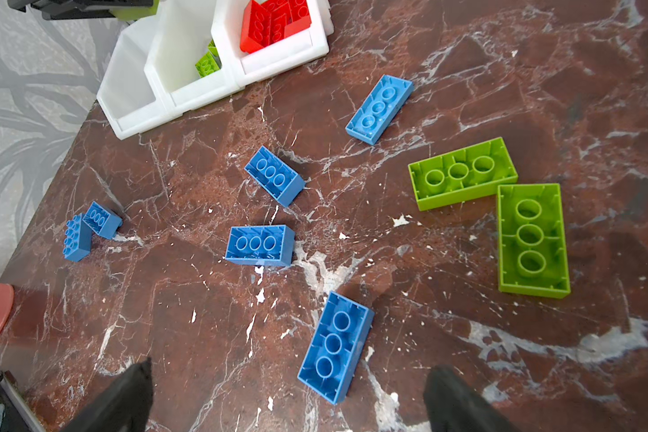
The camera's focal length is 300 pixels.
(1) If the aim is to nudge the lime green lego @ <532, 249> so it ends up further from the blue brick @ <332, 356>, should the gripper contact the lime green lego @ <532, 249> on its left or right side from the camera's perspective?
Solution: left
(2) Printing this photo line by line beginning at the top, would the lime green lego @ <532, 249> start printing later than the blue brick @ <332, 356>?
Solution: no
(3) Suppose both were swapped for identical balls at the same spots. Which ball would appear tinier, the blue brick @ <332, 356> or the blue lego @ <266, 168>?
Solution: the blue lego
